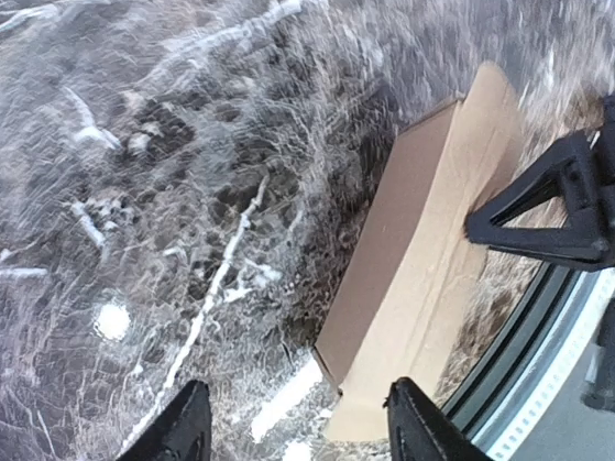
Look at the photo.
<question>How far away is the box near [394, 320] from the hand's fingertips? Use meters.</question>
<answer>roughly 0.104 m</answer>
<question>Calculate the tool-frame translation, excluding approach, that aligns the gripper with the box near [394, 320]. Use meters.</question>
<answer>0.048 m to the right, 0.046 m down</answer>
